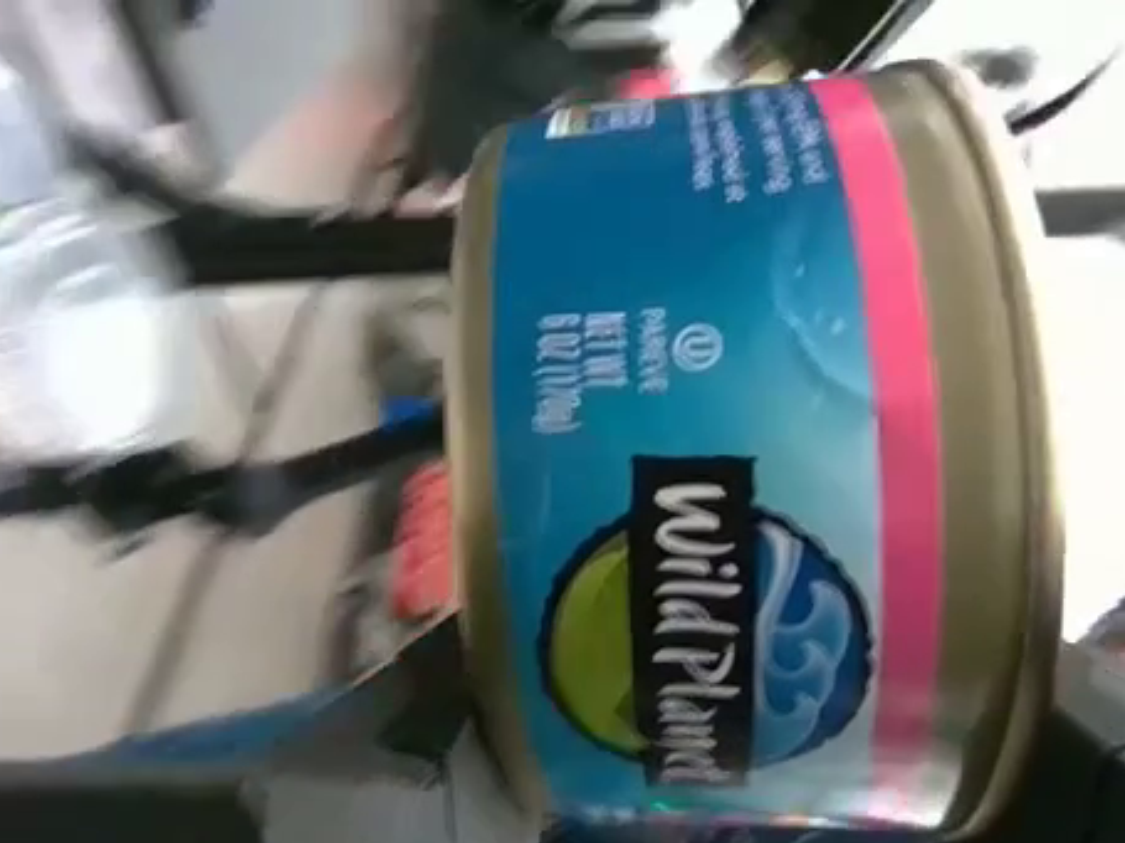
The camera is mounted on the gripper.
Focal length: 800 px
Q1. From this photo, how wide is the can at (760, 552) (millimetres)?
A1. 48 mm wide.

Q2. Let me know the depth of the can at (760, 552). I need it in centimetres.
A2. The can at (760, 552) sits about 6.4 cm away.

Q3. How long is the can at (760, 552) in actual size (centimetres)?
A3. I make the can at (760, 552) about 6.9 cm.

